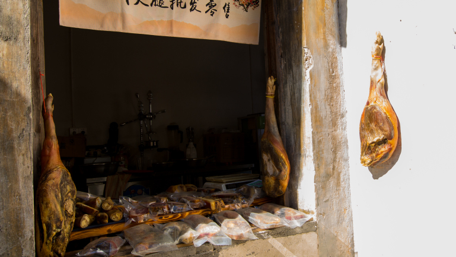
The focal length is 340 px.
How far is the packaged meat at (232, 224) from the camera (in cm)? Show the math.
Edge pixels: (214, 214), (257, 238)
Real size ≈ 38.8 cm
Size in the image = √((257 − 214)² + (238 − 214)²) = 49 px
Depth = focal length × real size ÷ size in the image = 340 × 38.8 ÷ 49 = 269.2 cm
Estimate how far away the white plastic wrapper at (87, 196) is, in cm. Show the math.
Edge pixels: (76, 191), (99, 196)
Real size ≈ 19.7 cm
Size in the image = √((99 − 76)² + (196 − 191)²) = 24 px
Depth = focal length × real size ÷ size in the image = 340 × 19.7 ÷ 24 = 279.1 cm
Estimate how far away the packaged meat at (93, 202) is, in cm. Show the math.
Edge pixels: (84, 201), (100, 208)
Real size ≈ 13.9 cm
Size in the image = √((100 − 84)² + (208 − 201)²) = 17 px
Depth = focal length × real size ÷ size in the image = 340 × 13.9 ÷ 17 = 278.0 cm
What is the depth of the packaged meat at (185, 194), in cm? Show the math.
Edge pixels: (168, 197), (202, 195)
Real size ≈ 35.3 cm
Size in the image = √((202 − 168)² + (197 − 195)²) = 34 px
Depth = focal length × real size ÷ size in the image = 340 × 35.3 ÷ 34 = 353.0 cm
